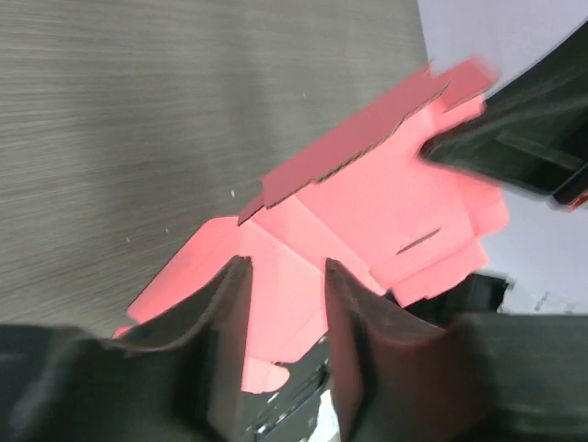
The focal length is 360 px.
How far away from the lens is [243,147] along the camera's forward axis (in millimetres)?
387

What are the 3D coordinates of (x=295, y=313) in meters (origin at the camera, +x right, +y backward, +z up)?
(0.001, -0.241, -0.061)

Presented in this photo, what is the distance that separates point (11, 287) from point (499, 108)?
0.32 metres

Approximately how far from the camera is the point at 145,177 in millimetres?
314

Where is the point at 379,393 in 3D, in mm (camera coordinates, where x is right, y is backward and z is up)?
(14, -60, -29)

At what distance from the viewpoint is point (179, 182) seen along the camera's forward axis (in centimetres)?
33.4

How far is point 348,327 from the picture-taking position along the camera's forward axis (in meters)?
0.08

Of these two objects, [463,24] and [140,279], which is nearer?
[140,279]

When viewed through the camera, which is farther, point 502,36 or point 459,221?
point 502,36

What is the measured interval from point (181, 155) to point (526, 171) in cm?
27.4

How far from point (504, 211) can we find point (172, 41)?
12.47 inches

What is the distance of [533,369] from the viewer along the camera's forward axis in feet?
0.10

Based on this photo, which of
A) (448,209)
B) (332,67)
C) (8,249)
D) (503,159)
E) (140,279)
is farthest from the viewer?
(332,67)

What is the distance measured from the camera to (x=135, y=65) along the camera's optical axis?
1.031 feet

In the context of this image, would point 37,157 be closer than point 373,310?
No

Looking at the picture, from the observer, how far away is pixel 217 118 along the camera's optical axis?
366mm

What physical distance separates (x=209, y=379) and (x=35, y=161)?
264 mm

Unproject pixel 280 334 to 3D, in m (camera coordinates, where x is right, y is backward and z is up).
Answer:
(-0.009, -0.246, -0.077)

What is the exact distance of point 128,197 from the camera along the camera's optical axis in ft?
0.99

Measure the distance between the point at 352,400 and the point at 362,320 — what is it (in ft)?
0.06

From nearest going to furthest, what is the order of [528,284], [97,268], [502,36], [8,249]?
[8,249] < [97,268] < [502,36] < [528,284]

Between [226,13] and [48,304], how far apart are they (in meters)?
0.33

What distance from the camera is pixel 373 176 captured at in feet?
0.62
